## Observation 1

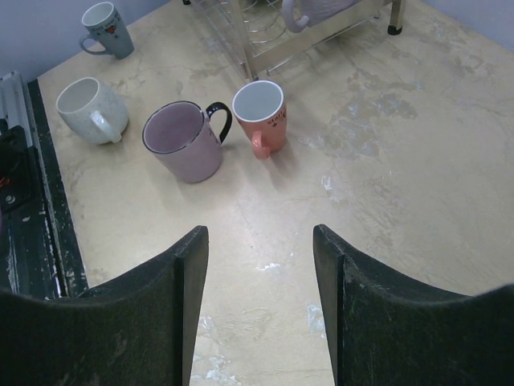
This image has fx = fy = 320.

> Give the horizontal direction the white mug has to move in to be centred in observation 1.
right
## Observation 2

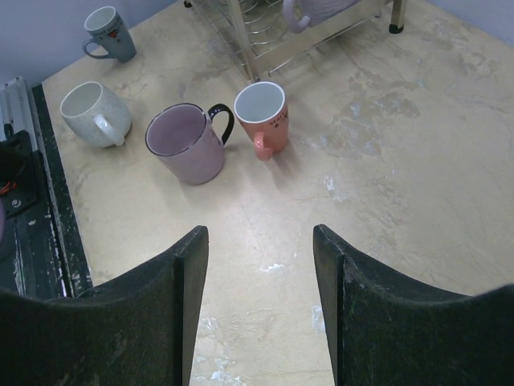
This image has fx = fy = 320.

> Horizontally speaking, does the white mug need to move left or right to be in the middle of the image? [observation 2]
right
